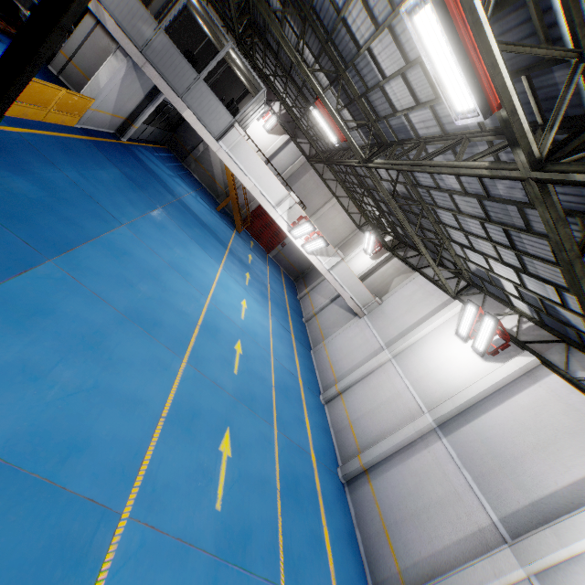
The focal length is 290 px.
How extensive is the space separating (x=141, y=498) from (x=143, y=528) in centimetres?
45

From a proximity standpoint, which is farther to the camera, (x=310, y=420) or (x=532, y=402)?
(x=310, y=420)

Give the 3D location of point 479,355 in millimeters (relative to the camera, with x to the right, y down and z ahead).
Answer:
(6920, 2318, 10828)

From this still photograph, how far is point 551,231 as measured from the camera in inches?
181

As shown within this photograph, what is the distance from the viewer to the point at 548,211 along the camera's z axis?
4.37m

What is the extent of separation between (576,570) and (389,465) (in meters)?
4.89

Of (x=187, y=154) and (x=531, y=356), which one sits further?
(x=187, y=154)

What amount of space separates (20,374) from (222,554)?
4907 millimetres

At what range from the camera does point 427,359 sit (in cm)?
1241

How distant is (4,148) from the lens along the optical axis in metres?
8.10

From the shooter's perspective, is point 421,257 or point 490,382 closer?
point 490,382

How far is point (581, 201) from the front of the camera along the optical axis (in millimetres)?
5305

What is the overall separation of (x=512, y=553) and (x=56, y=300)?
11.9 meters

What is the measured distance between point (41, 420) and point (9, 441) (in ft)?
1.59

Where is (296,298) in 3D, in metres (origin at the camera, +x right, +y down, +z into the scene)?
(0.36, 0.52, 25.44)

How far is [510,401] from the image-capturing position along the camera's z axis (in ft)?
30.4

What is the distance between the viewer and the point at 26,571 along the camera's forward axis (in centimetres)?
355

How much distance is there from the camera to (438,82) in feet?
12.8

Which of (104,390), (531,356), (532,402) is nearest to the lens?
(104,390)

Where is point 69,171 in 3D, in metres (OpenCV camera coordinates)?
(-7.60, -4.13, 9.98)

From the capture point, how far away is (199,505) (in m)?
5.89

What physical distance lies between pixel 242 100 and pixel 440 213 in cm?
1876

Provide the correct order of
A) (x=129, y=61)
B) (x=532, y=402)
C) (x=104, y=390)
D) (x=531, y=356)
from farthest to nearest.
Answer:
(x=129, y=61)
(x=531, y=356)
(x=532, y=402)
(x=104, y=390)
